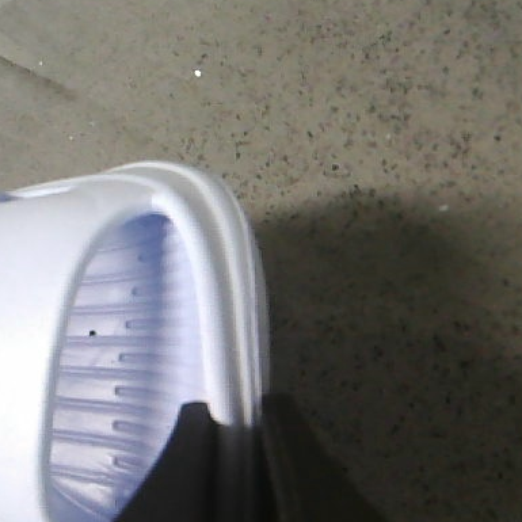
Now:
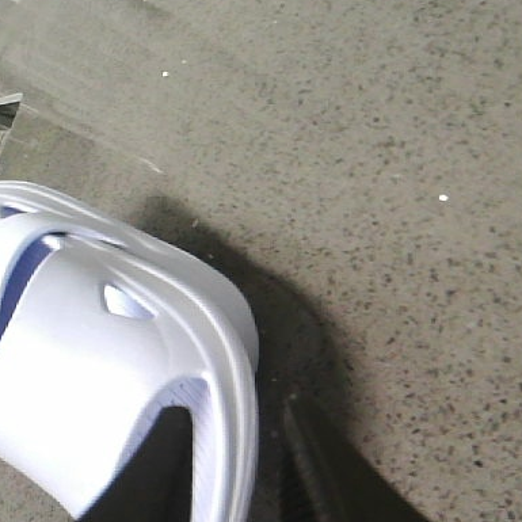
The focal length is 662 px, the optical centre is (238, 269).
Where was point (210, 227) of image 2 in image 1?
hidden
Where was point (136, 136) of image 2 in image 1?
hidden
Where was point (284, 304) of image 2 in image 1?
hidden
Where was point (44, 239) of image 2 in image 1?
moved
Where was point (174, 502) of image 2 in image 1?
on the gripper
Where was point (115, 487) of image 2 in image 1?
on the gripper
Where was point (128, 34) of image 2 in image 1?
[18, 105]
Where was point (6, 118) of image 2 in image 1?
out of view
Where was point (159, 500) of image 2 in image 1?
on the gripper
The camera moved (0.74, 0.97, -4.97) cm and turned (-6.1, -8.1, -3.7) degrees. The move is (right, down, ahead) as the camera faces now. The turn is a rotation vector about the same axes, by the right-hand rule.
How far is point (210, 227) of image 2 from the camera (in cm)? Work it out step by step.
In image 1: hidden, so can't triangulate
Depth by eye: about 37.8 cm
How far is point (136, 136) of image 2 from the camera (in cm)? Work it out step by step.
In image 1: hidden, so can't triangulate
Depth by eye: about 51.1 cm
